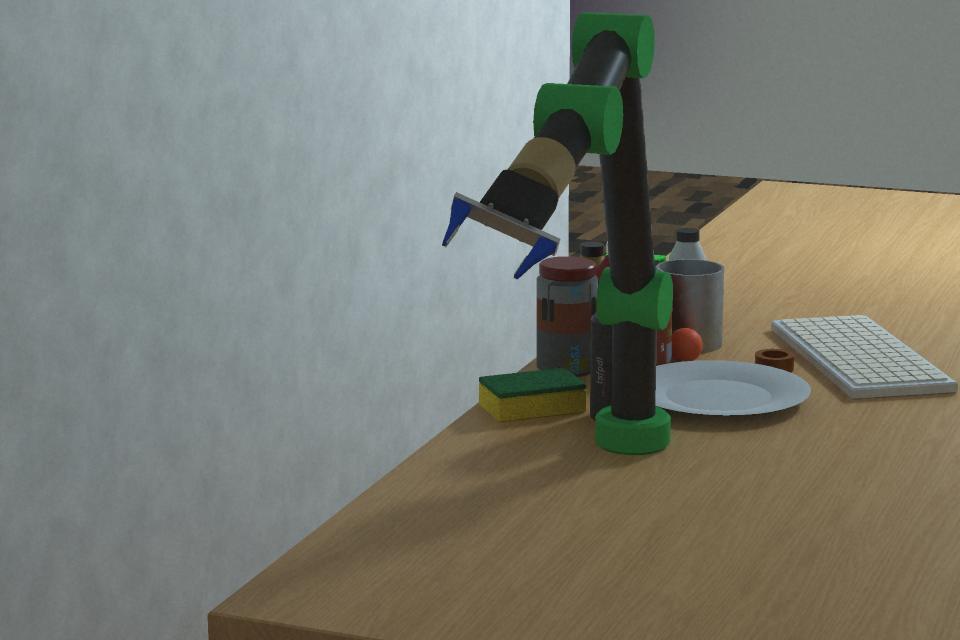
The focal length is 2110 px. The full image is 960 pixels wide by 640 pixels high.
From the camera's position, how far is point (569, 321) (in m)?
2.514

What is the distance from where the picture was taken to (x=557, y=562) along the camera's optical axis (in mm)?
1977

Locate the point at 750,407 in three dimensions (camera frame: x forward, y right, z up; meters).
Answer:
(2.412, 0.310, -0.100)

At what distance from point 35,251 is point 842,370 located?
0.955 metres

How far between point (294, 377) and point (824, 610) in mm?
1107

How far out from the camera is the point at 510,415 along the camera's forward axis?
2376mm

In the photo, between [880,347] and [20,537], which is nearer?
[20,537]

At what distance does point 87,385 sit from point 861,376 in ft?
2.940

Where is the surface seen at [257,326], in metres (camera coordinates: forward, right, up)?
(2.694, -0.284, -0.008)

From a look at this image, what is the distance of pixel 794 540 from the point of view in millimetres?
2028

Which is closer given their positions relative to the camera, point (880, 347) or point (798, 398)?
point (798, 398)

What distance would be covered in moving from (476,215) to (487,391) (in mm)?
592

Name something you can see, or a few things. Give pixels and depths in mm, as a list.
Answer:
- mug (697,298): 2615 mm

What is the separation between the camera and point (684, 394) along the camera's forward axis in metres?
2.460

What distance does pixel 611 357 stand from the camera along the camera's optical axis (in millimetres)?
2335

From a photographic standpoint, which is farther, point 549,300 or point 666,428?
point 549,300

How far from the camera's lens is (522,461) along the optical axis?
2250 mm

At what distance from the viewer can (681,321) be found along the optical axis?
262.5cm
